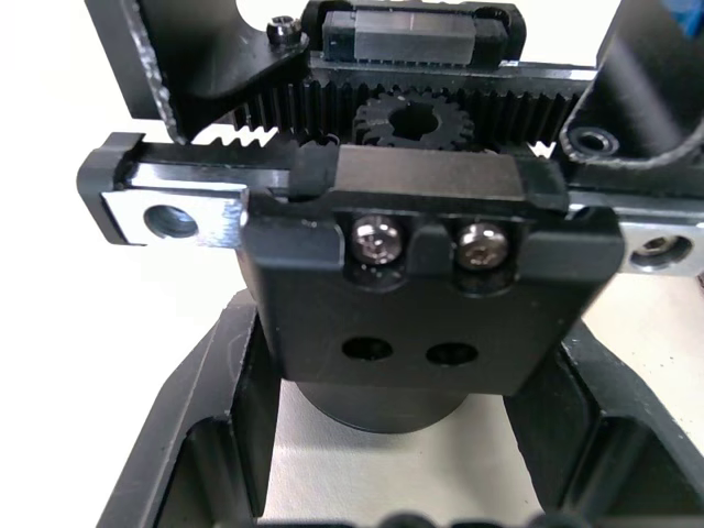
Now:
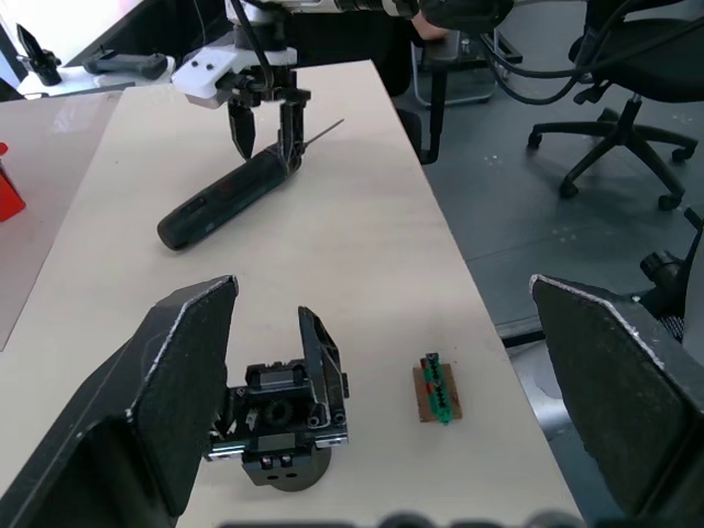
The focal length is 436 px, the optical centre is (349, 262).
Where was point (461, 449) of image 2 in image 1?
out of view
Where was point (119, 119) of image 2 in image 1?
out of view
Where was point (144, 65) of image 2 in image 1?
out of view
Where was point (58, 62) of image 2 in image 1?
out of view
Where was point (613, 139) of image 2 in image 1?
out of view
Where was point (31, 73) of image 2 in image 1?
out of view
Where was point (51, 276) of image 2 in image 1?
out of view
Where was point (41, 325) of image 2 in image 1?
out of view
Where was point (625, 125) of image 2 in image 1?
out of view
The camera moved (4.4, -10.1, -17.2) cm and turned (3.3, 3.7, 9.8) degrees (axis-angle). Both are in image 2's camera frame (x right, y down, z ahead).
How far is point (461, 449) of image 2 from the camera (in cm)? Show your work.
Same point in image 1: out of view, so can't triangulate
Depth ≈ 27.4 cm
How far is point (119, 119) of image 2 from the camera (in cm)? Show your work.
Same point in image 1: out of view, so can't triangulate
Depth ≈ 61.3 cm
